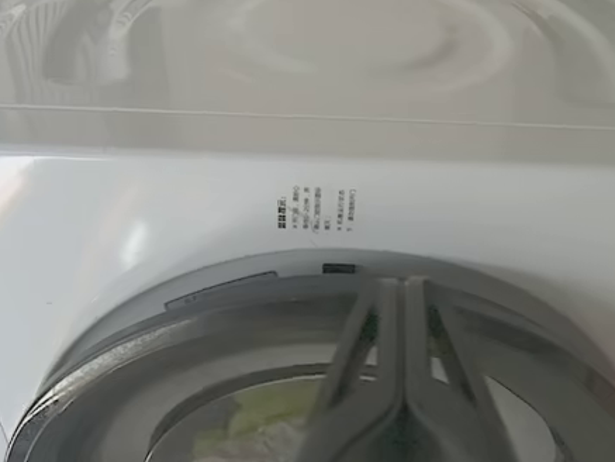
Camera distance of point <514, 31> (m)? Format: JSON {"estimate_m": 0.570}
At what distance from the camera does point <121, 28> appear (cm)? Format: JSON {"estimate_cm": 55.0}
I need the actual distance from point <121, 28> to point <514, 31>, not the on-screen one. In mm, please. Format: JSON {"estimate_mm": 324}
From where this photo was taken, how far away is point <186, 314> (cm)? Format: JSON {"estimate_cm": 40.8}
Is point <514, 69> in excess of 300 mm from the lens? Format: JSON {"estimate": true}
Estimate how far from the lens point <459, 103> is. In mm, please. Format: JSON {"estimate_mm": 451}
